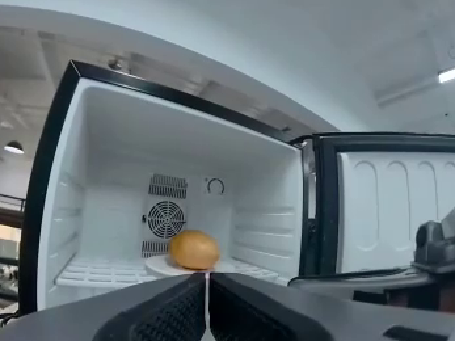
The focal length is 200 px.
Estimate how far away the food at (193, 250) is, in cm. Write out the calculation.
Actual span: about 8.5 cm
Edge pixels: (168, 250), (219, 250)
Apparent span = 219 - 168 = 51 px
Depth = focal length * actual span / apparent span = 200 * 8.5 / 51 = 33.3 cm
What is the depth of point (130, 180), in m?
0.407
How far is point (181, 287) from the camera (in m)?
0.089
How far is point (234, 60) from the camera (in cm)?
138.1
